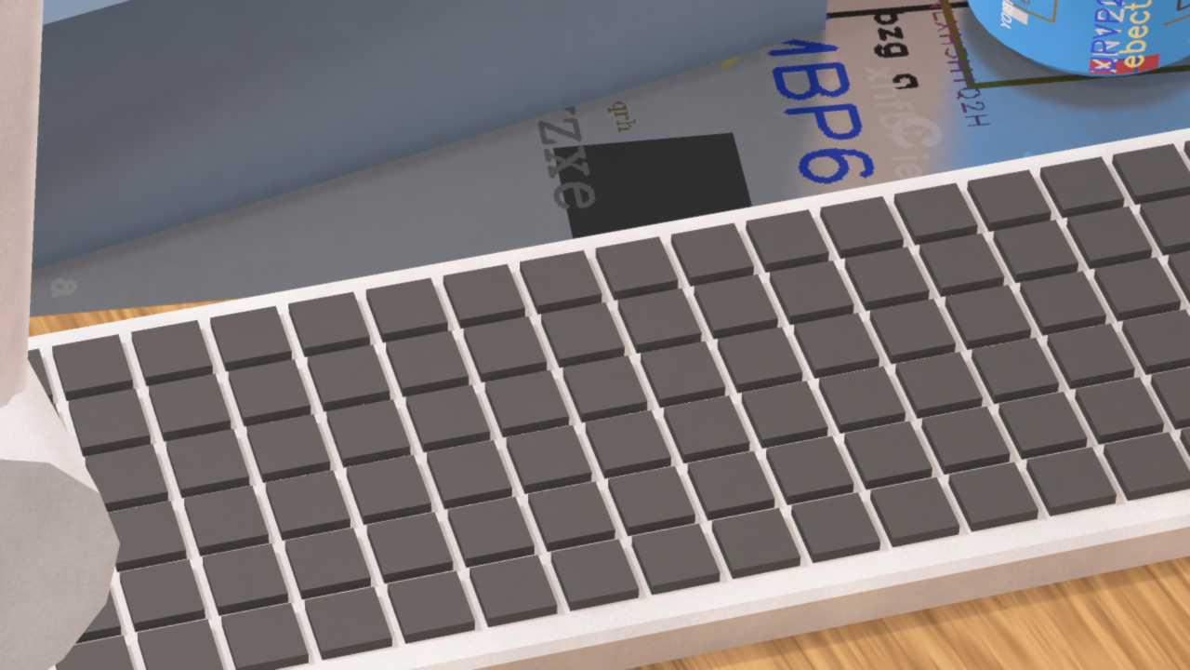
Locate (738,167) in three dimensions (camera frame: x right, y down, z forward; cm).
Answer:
(3.6, -4.2, 119.1)

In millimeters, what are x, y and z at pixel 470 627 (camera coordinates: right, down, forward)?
(-28, 65, 1054)

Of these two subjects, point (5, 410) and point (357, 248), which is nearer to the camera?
point (5, 410)

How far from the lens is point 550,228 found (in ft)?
3.848

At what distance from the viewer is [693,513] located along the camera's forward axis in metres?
1.079

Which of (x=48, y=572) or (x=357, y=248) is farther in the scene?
(x=357, y=248)

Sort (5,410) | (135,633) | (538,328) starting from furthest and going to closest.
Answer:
(538,328) → (135,633) → (5,410)

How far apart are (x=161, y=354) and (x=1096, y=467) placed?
220mm

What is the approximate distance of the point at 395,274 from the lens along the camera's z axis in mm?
1139

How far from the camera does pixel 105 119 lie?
113.7cm

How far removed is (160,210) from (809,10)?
0.591ft

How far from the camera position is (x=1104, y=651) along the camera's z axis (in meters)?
1.074

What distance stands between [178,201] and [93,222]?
0.022 metres

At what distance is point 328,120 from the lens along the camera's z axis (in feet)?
3.842

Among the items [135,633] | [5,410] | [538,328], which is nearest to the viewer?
[5,410]

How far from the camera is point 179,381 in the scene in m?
1.106

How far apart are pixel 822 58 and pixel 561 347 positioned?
0.145 meters

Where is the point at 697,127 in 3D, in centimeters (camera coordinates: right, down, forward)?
(2.6, -5.2, 120.2)

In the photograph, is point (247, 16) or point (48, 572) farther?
point (247, 16)

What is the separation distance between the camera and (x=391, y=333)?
112.0cm

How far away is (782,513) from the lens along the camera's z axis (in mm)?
1083

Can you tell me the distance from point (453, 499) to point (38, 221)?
0.456 feet

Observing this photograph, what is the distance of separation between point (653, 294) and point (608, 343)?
0.020 m
